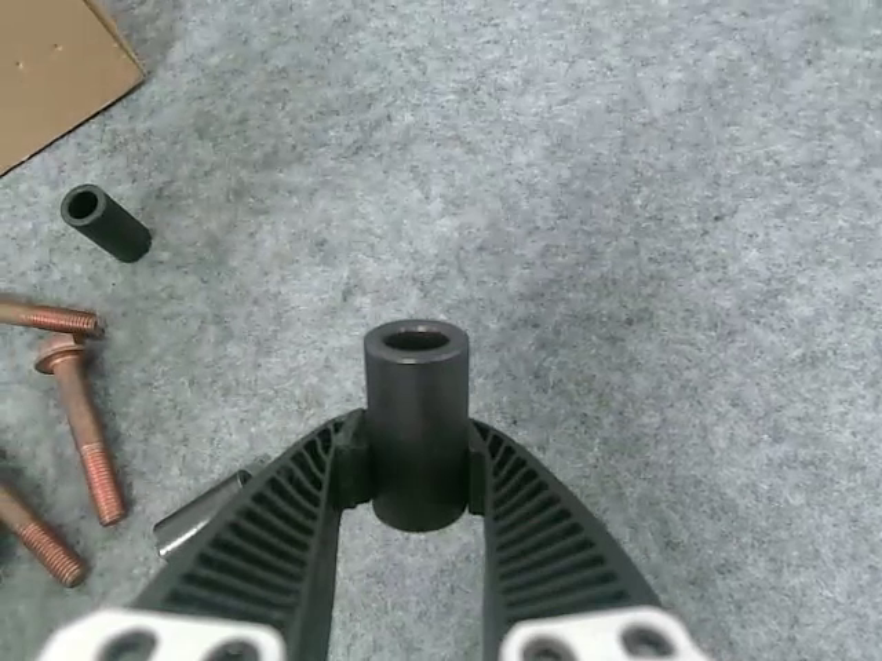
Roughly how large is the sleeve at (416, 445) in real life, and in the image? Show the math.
Real span ≈ 4.1 cm
Edges: (416, 320), (416, 532)
Apparent span = 532 - 320 = 212 px
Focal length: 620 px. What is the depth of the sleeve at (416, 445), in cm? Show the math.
Depth = focal length × real span / apparent span = 620 × 4.1 / 212 = 12.0 cm
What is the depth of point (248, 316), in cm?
24.9
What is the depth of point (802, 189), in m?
0.24
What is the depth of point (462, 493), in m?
0.12
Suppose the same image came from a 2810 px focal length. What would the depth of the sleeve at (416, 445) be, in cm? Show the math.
Depth = focal length × real span / apparent span = 2810 × 4.1 / 212 = 54.3 cm
